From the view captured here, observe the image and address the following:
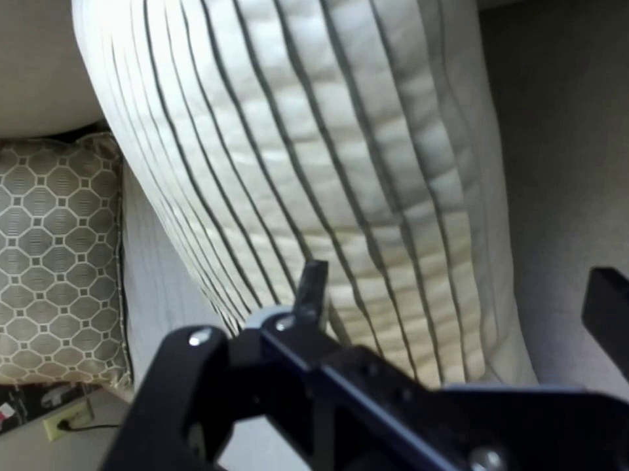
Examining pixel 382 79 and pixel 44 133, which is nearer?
pixel 382 79

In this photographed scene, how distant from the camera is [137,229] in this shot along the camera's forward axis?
0.87 meters

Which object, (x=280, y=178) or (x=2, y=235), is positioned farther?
(x=2, y=235)

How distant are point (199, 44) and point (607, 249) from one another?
0.906 ft

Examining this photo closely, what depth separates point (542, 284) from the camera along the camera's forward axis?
34.0cm

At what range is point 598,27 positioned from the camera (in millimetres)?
275

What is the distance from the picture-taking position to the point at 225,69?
0.580ft

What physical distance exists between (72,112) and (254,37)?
25.77 inches

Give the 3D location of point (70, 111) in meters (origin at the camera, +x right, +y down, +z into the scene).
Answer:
(-0.343, -0.176, 0.716)

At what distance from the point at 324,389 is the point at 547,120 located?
287 mm

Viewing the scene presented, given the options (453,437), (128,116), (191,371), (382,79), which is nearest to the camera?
(453,437)

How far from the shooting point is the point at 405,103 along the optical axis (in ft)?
0.58

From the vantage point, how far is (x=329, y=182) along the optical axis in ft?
0.62

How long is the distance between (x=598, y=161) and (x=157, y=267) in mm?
715

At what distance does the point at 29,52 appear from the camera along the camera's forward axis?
48.6 centimetres

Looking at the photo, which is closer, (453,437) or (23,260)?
(453,437)

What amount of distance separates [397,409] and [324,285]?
0.06m

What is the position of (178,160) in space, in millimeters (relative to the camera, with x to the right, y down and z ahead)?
(-58, -32, 214)

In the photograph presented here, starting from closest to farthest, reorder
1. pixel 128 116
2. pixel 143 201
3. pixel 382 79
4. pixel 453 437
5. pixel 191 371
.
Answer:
1. pixel 453 437
2. pixel 191 371
3. pixel 382 79
4. pixel 128 116
5. pixel 143 201

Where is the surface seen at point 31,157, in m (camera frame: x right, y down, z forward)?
(-0.475, -0.132, 0.861)

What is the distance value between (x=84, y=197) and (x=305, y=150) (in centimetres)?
80.4

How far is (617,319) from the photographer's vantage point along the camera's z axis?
133mm

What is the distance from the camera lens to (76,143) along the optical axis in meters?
0.89
